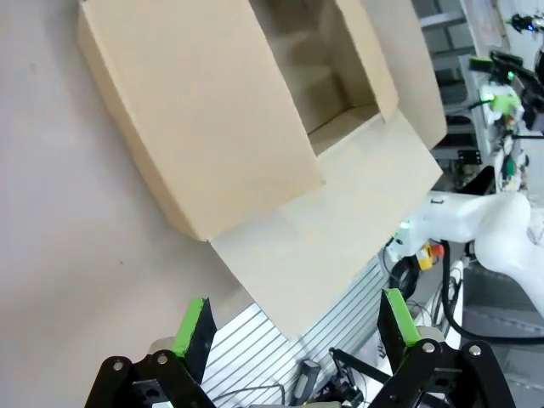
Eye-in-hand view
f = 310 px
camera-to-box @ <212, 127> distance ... 23.9 cm
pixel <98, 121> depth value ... 29.5 cm
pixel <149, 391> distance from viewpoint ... 8.9 cm
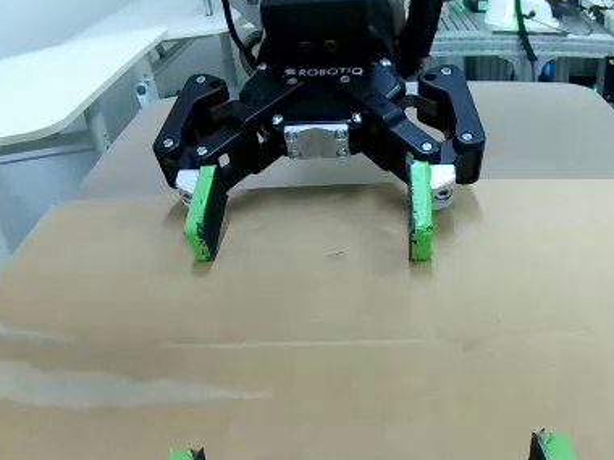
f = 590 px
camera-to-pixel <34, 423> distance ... 17.6 cm
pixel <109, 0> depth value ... 232.4 cm
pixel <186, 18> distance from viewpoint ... 168.6 cm
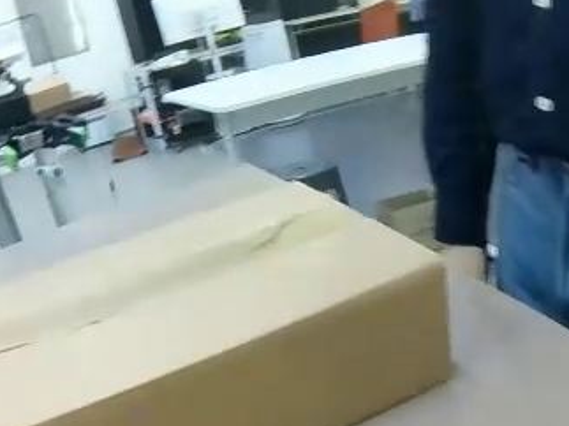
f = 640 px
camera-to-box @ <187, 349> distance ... 38.3 cm
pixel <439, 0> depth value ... 61.2 cm
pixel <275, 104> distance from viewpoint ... 176.7 cm
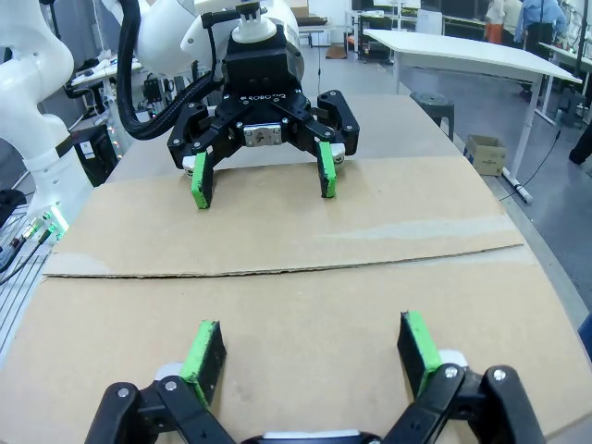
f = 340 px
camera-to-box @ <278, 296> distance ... 16.3 cm
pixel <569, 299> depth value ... 113.3 cm
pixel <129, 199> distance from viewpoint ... 24.8 cm
